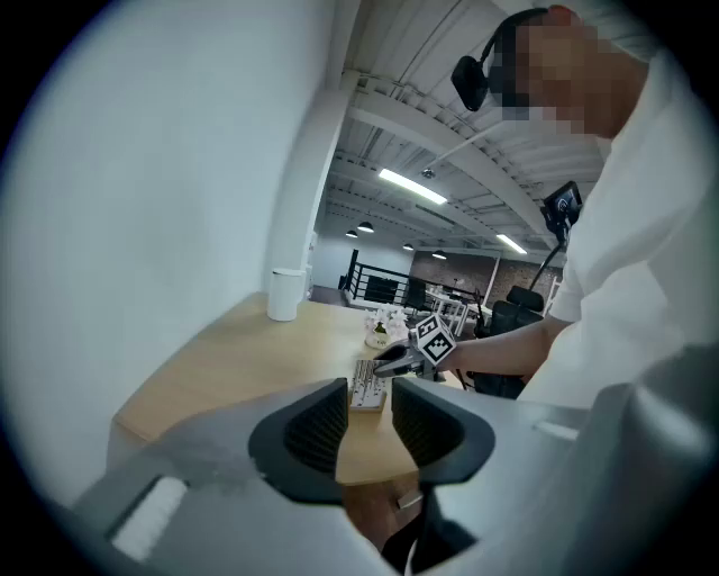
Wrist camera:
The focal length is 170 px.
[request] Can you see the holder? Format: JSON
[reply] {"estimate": true}
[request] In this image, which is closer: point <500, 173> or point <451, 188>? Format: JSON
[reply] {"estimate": "point <500, 173>"}
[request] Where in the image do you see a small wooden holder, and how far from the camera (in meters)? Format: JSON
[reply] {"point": null, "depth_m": null}
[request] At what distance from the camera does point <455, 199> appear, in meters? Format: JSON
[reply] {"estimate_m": 3.02}
